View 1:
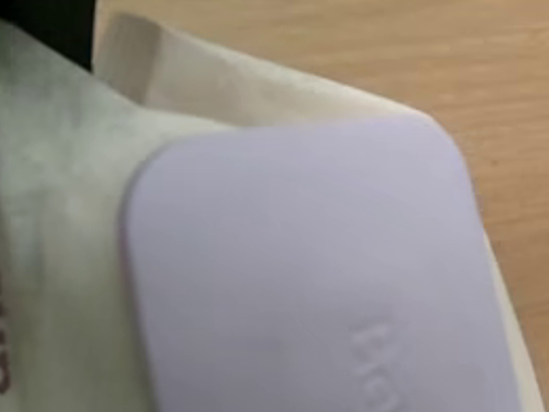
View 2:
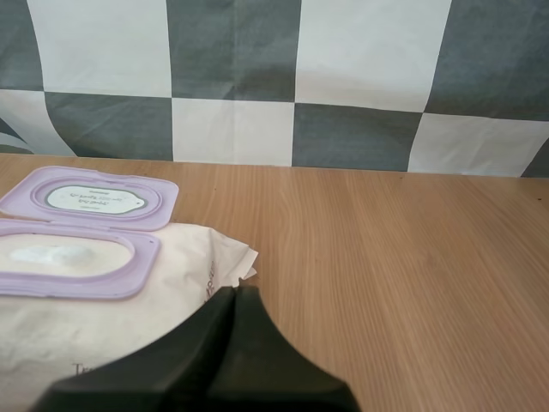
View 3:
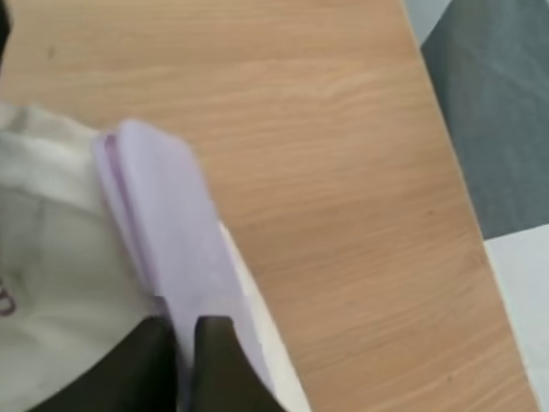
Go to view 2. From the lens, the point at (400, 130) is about 415mm away.
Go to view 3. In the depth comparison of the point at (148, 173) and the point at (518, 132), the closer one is the point at (148, 173).
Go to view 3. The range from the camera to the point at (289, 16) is 327mm.
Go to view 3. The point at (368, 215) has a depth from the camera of 320mm.
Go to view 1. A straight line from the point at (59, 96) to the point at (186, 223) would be 27mm long.
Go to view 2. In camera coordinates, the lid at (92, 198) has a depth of 245mm.
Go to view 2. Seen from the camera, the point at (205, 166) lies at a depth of 430mm.
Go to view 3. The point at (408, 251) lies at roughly 328mm from the camera.
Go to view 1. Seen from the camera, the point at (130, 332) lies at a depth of 114mm.
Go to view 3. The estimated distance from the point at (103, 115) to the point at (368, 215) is 151mm.
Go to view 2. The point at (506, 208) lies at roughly 382mm from the camera.
